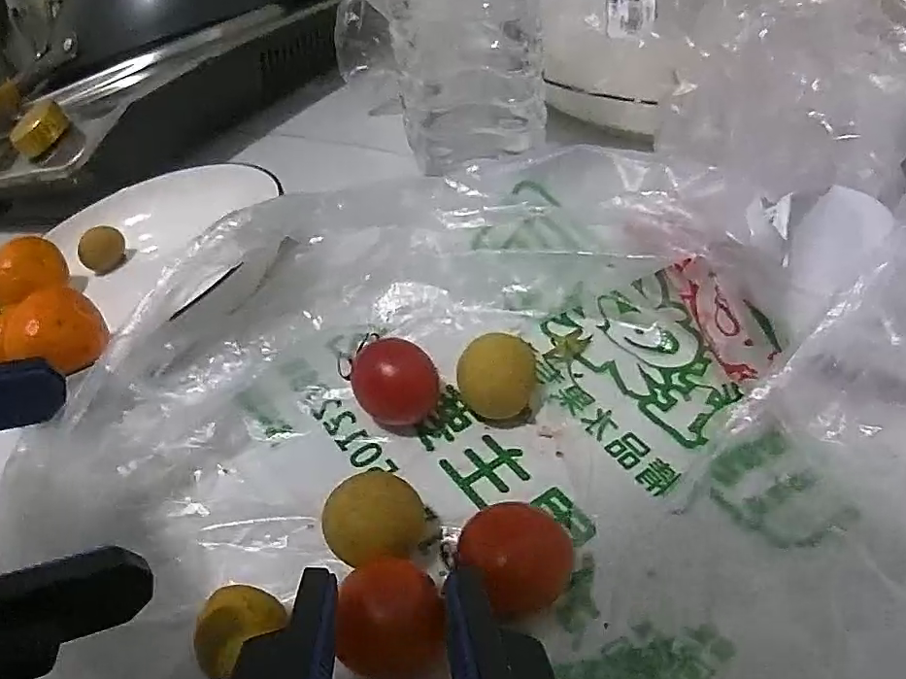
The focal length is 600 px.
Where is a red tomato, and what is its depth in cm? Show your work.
Location: (524, 557)
Edge pixels: (485, 509), (552, 602)
Size in pixels = √((552 - 485)² + (602 - 509)²) = 115 px
Actual size ≈ 2.6 cm
Depth = focal length × actual size / size in pixels = 600 × 2.6 / 115 = 13.6 cm
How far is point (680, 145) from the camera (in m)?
0.180
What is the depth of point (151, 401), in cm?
18.4
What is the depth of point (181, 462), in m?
0.184
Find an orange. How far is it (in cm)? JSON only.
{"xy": [28, 263], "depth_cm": 24.8}
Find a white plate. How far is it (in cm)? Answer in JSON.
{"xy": [157, 215], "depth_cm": 30.3}
